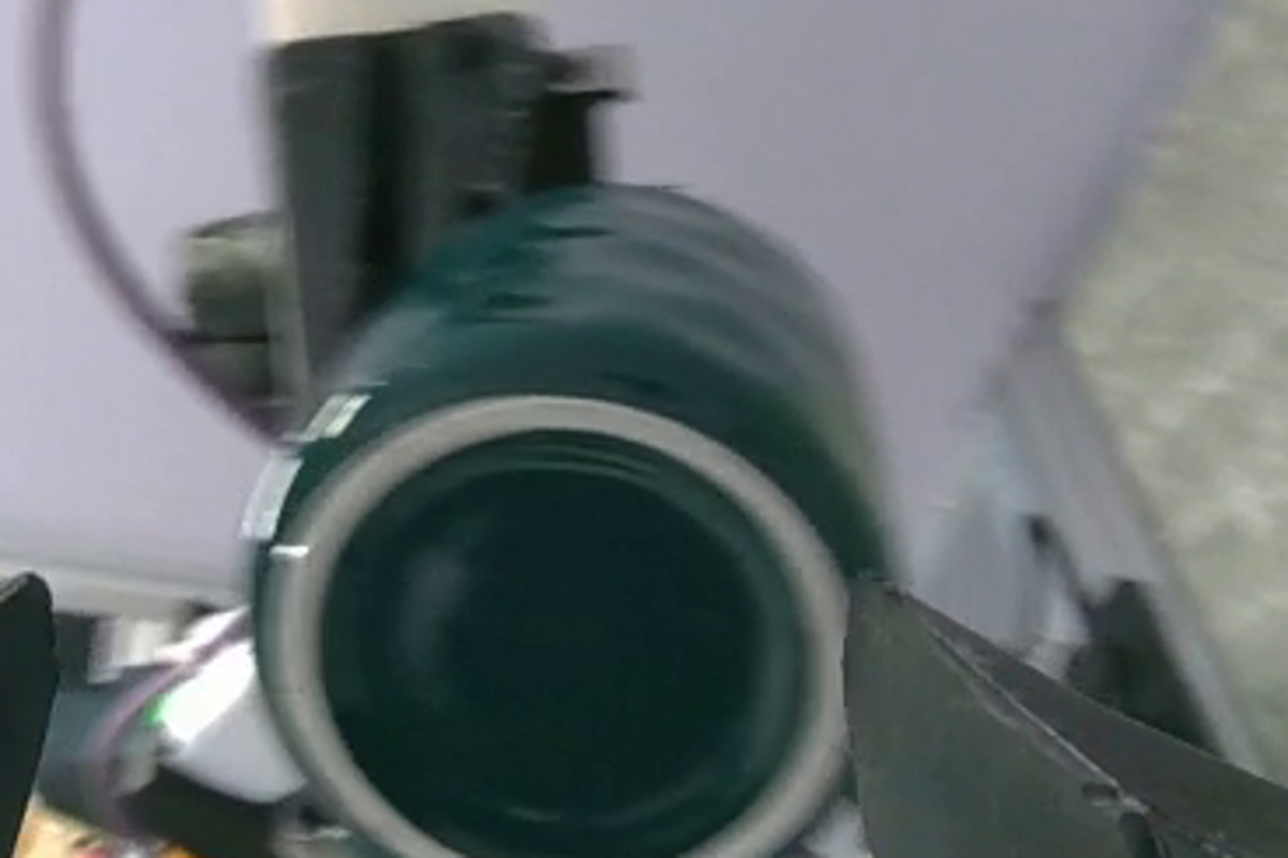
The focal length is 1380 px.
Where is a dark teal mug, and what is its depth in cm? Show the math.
Position in the image: (561, 537)
Opposite edges: (252, 588), (879, 525)
Apparent size = √((879 − 252)² + (588 − 525)²) = 630 px
Real size ≈ 7.4 cm
Distance = focal length × real size ÷ apparent size = 1380 × 7.4 ÷ 630 = 16.2 cm
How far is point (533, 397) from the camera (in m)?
0.152
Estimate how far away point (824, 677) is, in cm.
15.5
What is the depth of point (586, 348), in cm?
15.6
